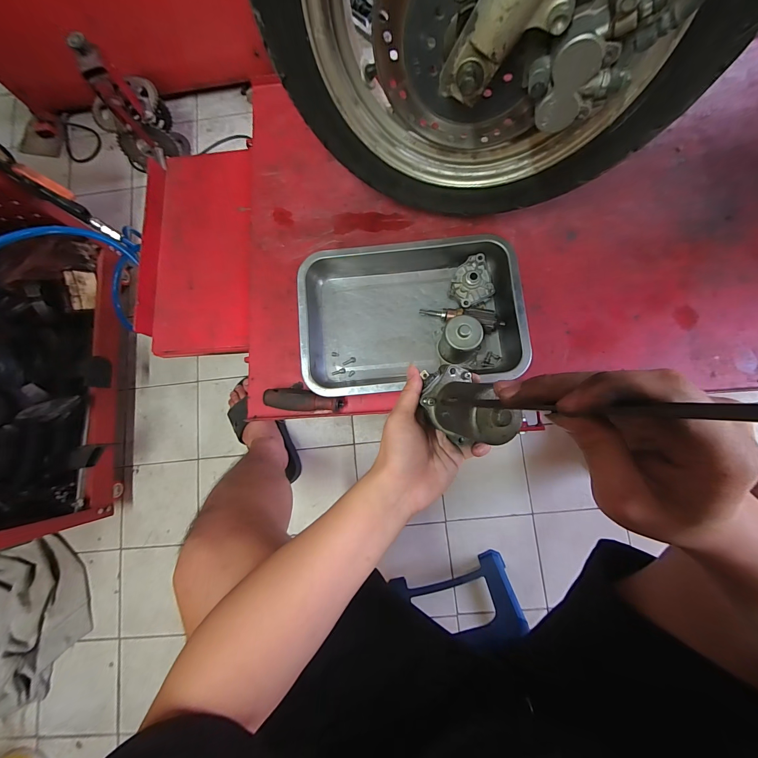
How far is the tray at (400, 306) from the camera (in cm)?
47.0
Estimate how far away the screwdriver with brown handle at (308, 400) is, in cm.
46.5
